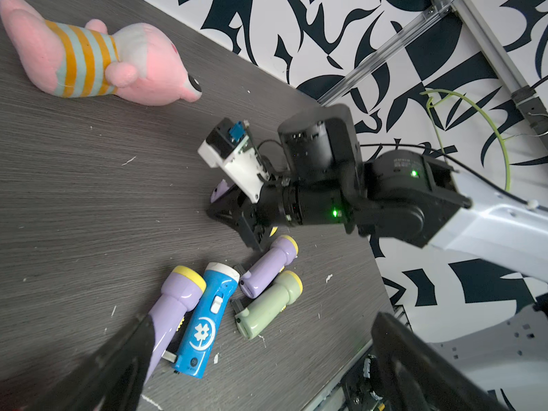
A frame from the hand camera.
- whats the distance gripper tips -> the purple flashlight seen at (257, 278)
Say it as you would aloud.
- Twenty-six centimetres.
